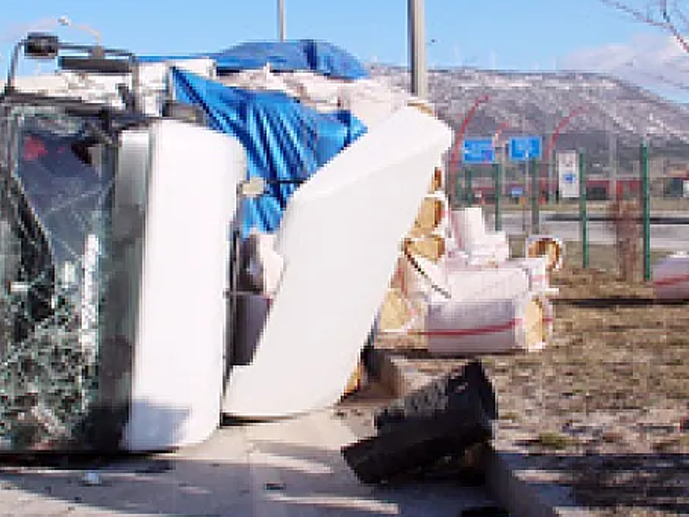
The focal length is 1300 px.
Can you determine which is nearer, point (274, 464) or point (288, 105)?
point (274, 464)

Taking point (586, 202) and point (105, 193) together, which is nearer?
point (105, 193)

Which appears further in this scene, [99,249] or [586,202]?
[586,202]

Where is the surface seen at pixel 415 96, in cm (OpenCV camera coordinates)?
(86, -198, 1588)

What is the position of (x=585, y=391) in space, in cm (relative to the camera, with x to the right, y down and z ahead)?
(156, 87, 858)

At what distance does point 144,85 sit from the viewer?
14.1 m

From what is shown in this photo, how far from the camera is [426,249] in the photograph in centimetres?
1223

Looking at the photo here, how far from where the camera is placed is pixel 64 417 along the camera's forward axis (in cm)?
718

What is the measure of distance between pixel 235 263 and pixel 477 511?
2437 millimetres

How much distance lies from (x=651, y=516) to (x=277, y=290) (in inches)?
133

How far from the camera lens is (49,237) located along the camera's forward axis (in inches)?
278

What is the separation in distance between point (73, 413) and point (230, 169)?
1693 millimetres

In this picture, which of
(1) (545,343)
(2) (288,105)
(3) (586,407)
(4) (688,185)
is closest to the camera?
(3) (586,407)

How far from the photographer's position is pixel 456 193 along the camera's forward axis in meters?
33.9

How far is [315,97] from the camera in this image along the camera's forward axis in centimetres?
1655

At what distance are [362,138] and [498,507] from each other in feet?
9.65

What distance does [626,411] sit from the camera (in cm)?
777

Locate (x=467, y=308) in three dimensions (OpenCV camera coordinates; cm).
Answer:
(102, 42, 1098)

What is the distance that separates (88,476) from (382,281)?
7.98ft

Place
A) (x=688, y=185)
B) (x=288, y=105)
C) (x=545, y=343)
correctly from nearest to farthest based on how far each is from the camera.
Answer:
(x=545, y=343) → (x=288, y=105) → (x=688, y=185)

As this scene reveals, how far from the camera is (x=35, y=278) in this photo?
23.1ft

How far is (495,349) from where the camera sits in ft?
35.7

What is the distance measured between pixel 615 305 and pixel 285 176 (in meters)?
3.89
